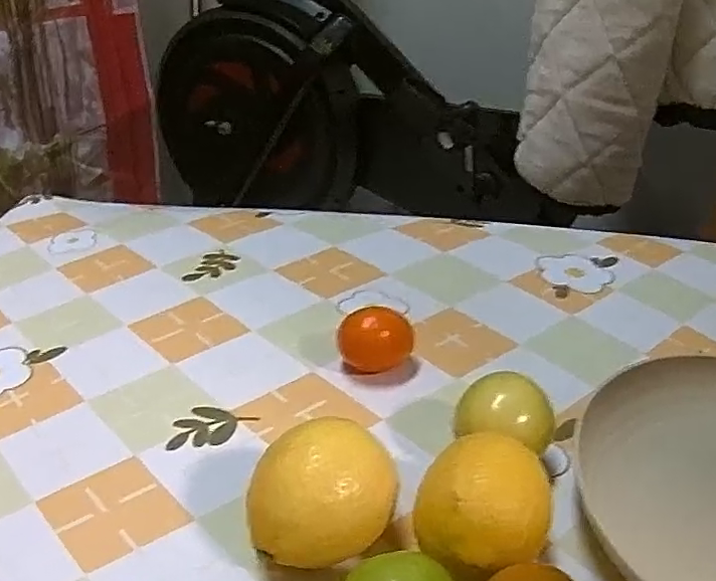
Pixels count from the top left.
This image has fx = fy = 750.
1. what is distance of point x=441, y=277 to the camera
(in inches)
19.7 in.
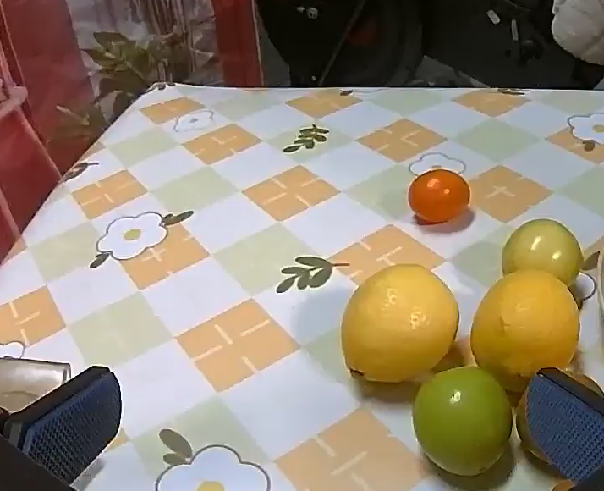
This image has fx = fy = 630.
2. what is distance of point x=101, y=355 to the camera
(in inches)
14.5 in.
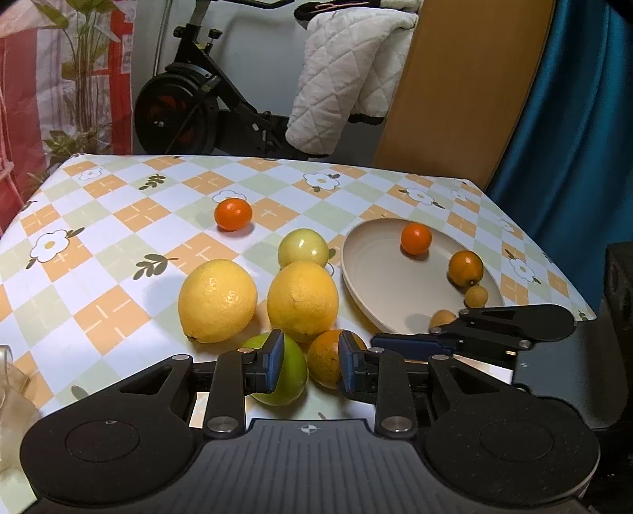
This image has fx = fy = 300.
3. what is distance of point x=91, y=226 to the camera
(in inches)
10.7 in.
